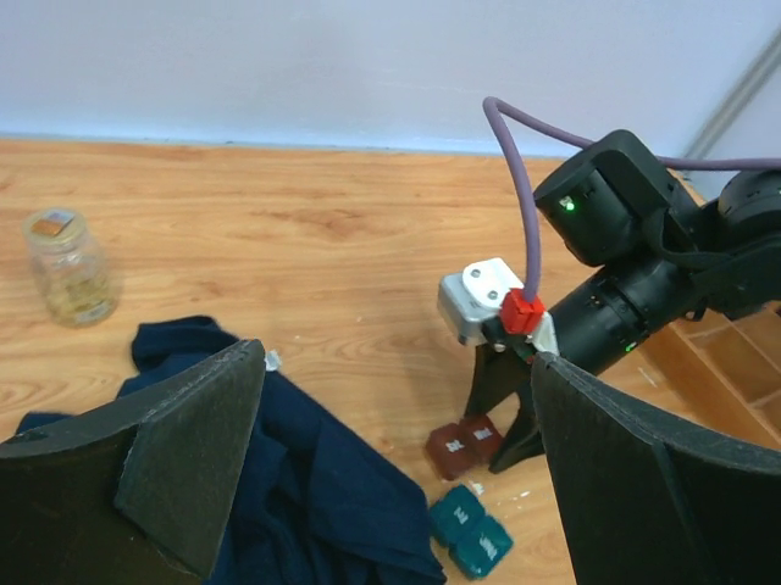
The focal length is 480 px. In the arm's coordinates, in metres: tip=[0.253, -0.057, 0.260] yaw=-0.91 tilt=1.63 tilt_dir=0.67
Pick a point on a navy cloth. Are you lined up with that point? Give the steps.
Navy cloth: at (323, 514)
Where the gripper would land if lowered vertically: (325, 548)
Error right in the picture ≈ -0.004 m
Error up in the picture ≈ 0.017 m
Picture right, in the arm's axes = (cos(yaw), sin(yaw)) = (cos(-0.91), sin(-0.91)) = (0.614, -0.790)
Picture up, in the arm's axes = (-sin(yaw), cos(yaw)) = (0.790, 0.614)
Move = error right * picture right + error up * picture up = -0.004 * (0.614, -0.790) + 0.017 * (0.790, 0.614) = (0.011, 0.014) m
Goal = tip + move = (0.253, -0.057) + (0.011, 0.014) = (0.264, -0.043) m
Distance to move = sqrt(0.011^2 + 0.014^2) = 0.018 m
Lined up (within 0.02 m)? 0.018 < 0.02, so yes
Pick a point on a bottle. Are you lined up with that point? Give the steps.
Bottle: at (68, 262)
Where the gripper would land if lowered vertically: (325, 548)
Error right in the picture ≈ -0.220 m
Error up in the picture ≈ 0.173 m
Picture right, in the arm's axes = (cos(yaw), sin(yaw)) = (cos(-0.91), sin(-0.91)) = (0.614, -0.790)
Picture up, in the arm's axes = (-sin(yaw), cos(yaw)) = (0.790, 0.614)
Move = error right * picture right + error up * picture up = -0.220 * (0.614, -0.790) + 0.173 * (0.790, 0.614) = (0.002, 0.280) m
Goal = tip + move = (0.253, -0.057) + (0.002, 0.280) = (0.255, 0.223) m
Distance to move = sqrt(0.002^2 + 0.280^2) = 0.280 m
Lined up (within 0.02 m)? 0.280 >= 0.02, so no
